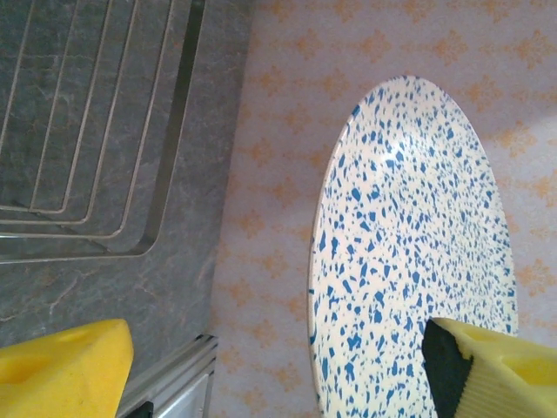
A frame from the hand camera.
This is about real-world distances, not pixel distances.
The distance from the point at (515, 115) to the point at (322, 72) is 330 millimetres.
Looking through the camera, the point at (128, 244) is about 404 millimetres away.
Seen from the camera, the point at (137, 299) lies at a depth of 438 millimetres.
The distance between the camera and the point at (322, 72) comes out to 639 millimetres.
